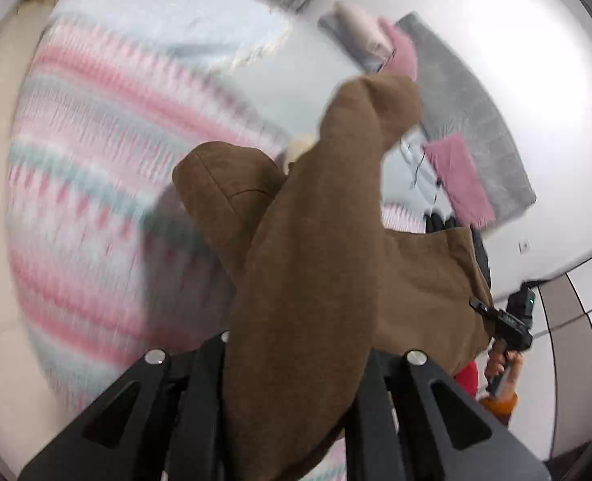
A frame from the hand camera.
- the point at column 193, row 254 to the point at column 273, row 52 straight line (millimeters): 684
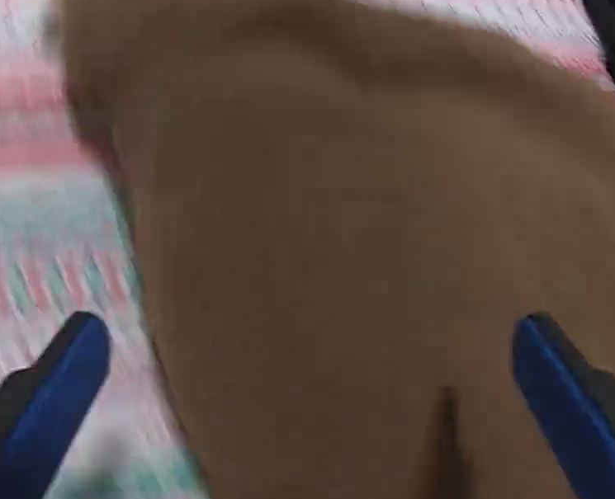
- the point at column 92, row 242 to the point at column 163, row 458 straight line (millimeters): 96
